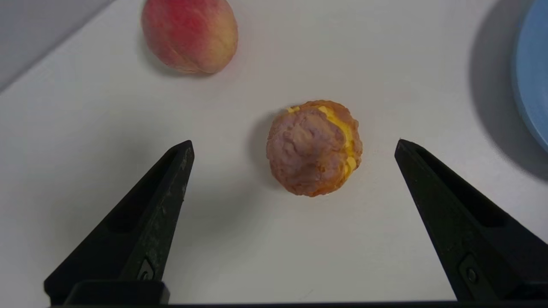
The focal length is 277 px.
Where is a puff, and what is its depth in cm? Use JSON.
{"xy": [314, 148], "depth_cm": 19.0}
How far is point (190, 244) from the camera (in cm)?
26.3
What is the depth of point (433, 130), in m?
0.237
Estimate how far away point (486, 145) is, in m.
0.231
